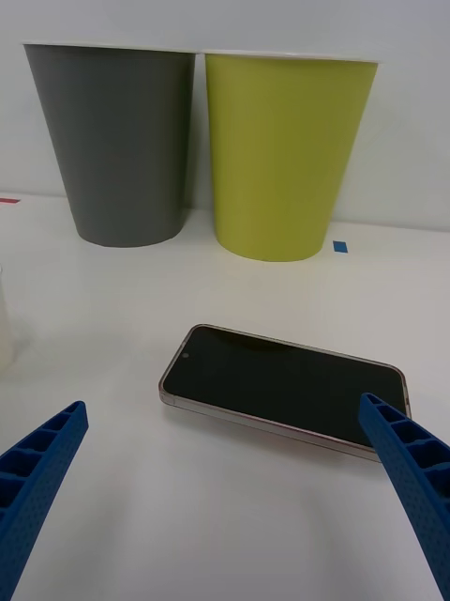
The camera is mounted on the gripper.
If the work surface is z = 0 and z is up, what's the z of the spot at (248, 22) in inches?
10.4
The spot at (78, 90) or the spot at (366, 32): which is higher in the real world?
spot at (366, 32)
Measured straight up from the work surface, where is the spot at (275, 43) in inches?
9.6
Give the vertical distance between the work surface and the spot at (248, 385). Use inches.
1.5
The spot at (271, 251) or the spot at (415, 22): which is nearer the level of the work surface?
spot at (271, 251)
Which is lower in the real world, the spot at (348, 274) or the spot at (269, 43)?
spot at (348, 274)
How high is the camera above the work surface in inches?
8.7
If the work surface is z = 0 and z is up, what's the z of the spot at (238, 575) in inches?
0.0
